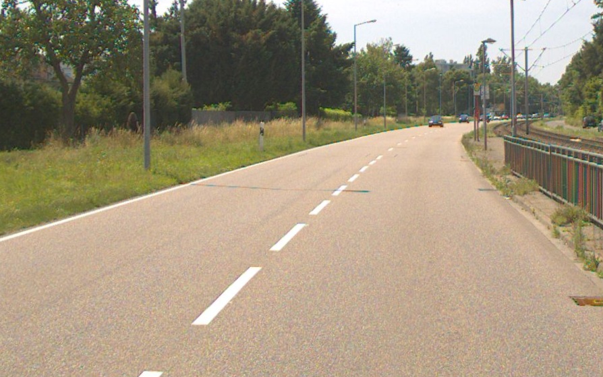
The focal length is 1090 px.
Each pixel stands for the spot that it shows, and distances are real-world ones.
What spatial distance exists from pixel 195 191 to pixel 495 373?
50.5ft

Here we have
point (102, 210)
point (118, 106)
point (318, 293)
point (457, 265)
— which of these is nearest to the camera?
point (318, 293)

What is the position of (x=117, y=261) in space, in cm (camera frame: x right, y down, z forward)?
(-188, 71, 1156)

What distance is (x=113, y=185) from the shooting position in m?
20.9

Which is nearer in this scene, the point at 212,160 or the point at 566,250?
the point at 566,250

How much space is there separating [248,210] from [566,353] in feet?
34.7

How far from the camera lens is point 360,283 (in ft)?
32.4

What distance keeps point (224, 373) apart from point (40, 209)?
10470mm

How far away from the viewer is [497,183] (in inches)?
950

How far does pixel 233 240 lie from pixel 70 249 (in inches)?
73.9

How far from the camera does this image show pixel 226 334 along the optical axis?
769 cm

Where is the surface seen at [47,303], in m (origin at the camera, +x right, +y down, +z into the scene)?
(-1.99, 0.86, 8.95)

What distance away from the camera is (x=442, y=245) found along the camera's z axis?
1281 cm

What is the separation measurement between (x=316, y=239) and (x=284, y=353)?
20.4 feet

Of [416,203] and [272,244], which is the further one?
[416,203]

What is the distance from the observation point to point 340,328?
785cm

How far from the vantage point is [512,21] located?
1120 inches

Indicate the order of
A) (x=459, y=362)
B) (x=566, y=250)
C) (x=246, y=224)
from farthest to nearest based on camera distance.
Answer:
1. (x=246, y=224)
2. (x=566, y=250)
3. (x=459, y=362)

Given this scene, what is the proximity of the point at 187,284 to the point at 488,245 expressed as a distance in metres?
4.20

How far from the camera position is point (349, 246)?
1253 cm

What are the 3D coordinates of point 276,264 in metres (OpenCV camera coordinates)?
(-0.24, 0.73, 11.16)

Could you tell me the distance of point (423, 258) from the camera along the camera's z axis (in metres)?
11.5

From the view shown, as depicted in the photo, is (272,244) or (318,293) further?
(272,244)
